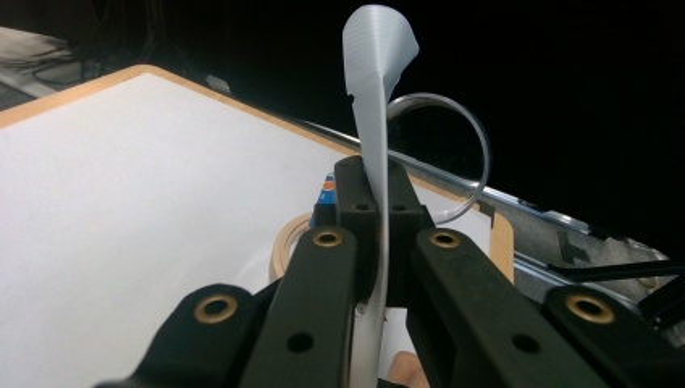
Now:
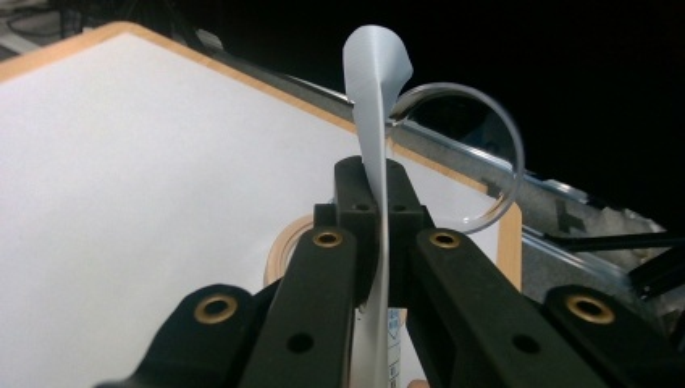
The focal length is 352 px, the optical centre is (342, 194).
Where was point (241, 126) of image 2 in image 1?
[248, 151]
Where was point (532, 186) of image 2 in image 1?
[532, 218]
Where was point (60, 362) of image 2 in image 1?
[80, 353]
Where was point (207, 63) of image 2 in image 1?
[218, 98]
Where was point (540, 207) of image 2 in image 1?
[542, 238]
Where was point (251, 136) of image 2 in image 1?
[257, 159]
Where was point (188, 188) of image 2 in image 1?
[199, 203]
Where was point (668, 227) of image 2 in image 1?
[671, 255]
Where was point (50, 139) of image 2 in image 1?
[77, 161]
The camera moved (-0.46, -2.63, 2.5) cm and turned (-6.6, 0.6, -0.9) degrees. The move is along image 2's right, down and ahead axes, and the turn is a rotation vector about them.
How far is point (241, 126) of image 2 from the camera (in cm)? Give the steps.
Match in image 1: (248, 151)
Lens distortion: small
Corrected for the turn = (248, 151) rotated by (6.6, -0.6, 0.9) degrees = (243, 107)
Parallax in y = 107 - 126 = -19 px
Pixels from centre = 107 - 194 = -87 px
Depth = (focal length * move down - pixels from centre * move ahead) / parallax = (352 * (-2.63) - (-87) * 2.5) / (-19) = (-925.76 - (-217.5)) / (-19) = -708.26 / (-19) = 37.3 cm
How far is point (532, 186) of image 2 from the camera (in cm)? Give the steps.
Match in image 1: (532, 218)
Lens distortion: small
Corrected for the turn = (532, 218) rotated by (6.6, -0.6, 0.9) degrees = (527, 180)
Parallax in y = 180 - 186 = -6 px, too small to triangulate
Estimated depth ≈ 151.6 cm
